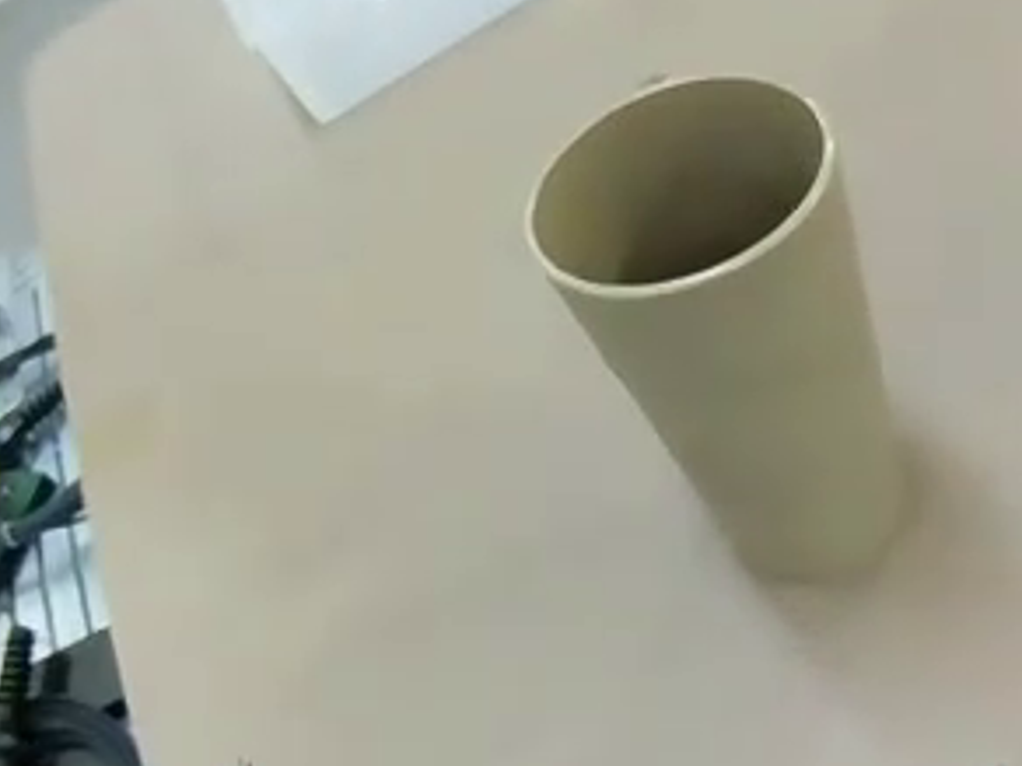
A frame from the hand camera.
Q1. Say the depth of the basket @ column 295, row 47. Report lengths in centimetres. Digits only.
A1. 67.8

Q2. Verify: width of the cup @ column 726, row 320 > 20 cm? Answer yes or no.
A2. no

Q3. How far from the camera would you say the cup @ column 726, row 320 is in centimetres? Digits only.
A3. 31.6

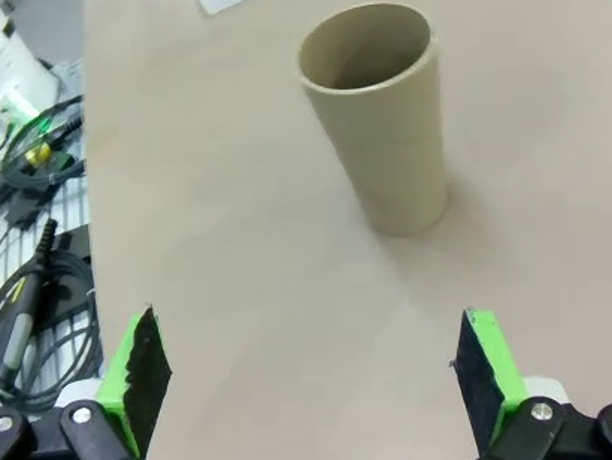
Q4. Say the depth of the cup @ column 379, row 135. Report lengths in centimetres. Digits only.
A4. 31.3

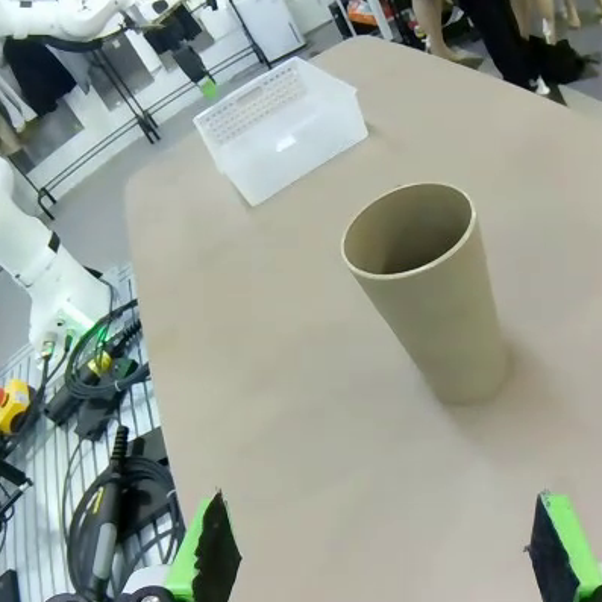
Q5. Say the depth of the cup @ column 426, row 293. Report lengths in centimetres. Digits only.
A5. 31.4

